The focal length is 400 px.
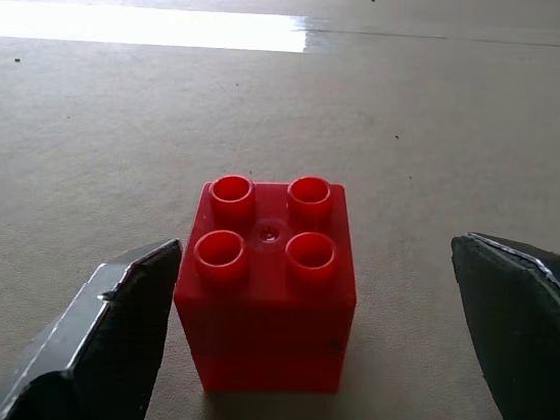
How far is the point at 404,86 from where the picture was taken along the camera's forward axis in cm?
20.2

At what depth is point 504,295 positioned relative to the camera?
3.02 inches

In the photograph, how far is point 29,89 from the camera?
20.2 centimetres

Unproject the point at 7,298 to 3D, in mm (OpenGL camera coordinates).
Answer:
(-79, -26, -116)

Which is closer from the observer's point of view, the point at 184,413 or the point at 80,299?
the point at 80,299

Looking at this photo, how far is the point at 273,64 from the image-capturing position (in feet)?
0.72

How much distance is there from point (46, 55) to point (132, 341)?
8.63 inches

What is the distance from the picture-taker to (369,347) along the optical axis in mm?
107

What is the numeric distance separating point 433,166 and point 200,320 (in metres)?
0.12

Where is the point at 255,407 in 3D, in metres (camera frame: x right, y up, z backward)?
(-0.006, -0.048, -0.099)

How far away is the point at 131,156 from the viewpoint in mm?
165

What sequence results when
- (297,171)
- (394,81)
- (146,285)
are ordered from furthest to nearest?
1. (394,81)
2. (297,171)
3. (146,285)

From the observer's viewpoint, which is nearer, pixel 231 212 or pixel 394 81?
pixel 231 212

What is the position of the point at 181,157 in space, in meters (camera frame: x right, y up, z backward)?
(-0.040, 0.021, -0.164)

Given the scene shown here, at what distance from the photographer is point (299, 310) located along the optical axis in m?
0.08

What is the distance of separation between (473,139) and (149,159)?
0.14m

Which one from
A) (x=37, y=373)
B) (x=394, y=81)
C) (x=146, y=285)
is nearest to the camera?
(x=37, y=373)

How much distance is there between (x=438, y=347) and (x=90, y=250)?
0.11 metres

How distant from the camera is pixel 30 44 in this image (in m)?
0.24

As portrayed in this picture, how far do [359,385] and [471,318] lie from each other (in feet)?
0.11

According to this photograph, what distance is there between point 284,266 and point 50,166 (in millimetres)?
122

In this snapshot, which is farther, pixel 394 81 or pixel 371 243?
pixel 394 81

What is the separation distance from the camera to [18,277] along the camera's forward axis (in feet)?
0.40
